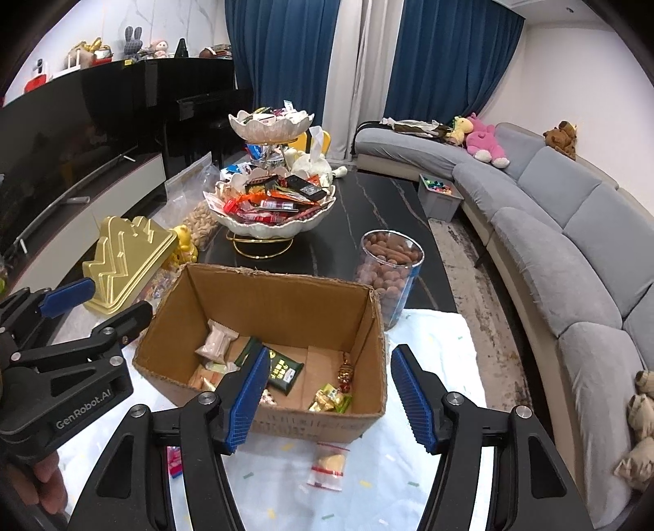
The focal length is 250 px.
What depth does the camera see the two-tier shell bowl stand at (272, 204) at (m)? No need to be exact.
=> 0.46
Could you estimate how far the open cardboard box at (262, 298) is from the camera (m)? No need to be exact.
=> 0.30
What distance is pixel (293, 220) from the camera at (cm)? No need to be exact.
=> 43
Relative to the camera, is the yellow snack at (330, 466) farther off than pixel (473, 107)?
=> no
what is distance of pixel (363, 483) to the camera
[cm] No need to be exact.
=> 24
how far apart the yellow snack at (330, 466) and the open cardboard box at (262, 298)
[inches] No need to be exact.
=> 9
